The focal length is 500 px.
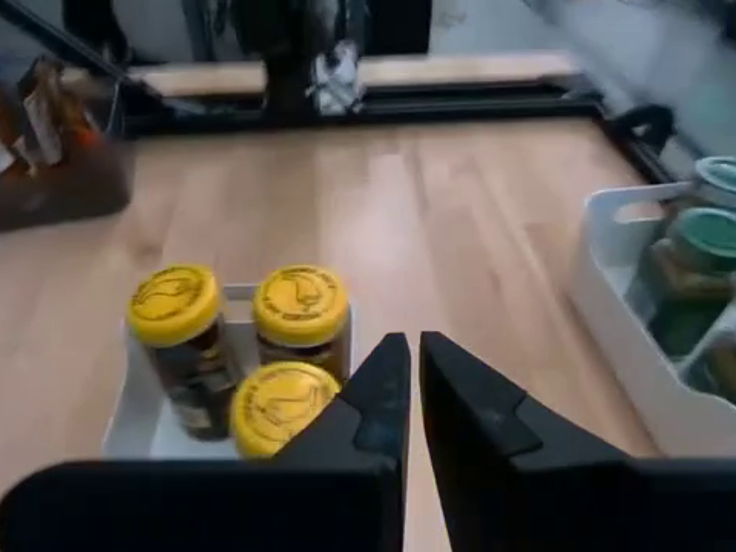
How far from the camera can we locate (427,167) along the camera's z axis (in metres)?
0.535

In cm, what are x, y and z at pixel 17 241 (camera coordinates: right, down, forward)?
(-32.2, -3.2, 45.2)

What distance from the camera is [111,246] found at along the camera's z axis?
44.9cm

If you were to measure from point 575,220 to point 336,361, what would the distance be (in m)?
0.314

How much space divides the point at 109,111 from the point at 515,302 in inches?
15.86

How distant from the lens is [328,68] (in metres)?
0.558

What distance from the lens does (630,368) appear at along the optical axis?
34.3 cm

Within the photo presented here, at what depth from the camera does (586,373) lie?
359 mm

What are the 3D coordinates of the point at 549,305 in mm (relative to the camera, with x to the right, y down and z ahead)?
(145, 24, 402)

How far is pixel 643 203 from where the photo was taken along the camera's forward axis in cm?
39.6

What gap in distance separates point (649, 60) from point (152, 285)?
3.202 metres

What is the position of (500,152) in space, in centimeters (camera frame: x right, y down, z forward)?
(14.7, -13.7, 55.8)

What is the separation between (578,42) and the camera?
9.528 feet

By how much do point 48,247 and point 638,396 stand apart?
0.495 metres

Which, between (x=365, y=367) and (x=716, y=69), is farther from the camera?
(x=716, y=69)

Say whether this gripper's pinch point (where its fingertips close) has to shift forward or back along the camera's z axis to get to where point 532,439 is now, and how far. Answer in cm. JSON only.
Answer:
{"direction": "back", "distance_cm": 4.7}

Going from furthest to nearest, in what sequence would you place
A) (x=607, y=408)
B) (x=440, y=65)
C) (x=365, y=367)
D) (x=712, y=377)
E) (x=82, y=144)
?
1. (x=440, y=65)
2. (x=82, y=144)
3. (x=607, y=408)
4. (x=712, y=377)
5. (x=365, y=367)

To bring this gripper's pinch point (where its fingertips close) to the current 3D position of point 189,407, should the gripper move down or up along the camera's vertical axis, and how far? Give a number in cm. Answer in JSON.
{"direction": "down", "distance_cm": 5.7}

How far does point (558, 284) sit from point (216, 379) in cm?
28.5

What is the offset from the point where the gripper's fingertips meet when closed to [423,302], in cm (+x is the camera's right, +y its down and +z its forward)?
(3.6, 0.3, 29.4)

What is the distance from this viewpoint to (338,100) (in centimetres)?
58.0

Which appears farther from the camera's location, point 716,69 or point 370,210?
point 716,69

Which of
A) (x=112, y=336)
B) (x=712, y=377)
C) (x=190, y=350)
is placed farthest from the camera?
(x=112, y=336)

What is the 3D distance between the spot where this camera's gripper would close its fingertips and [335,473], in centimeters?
7.5

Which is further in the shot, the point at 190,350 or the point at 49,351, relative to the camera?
the point at 49,351

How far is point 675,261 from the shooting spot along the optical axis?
32.0 centimetres

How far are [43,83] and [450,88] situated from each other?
1.472 feet
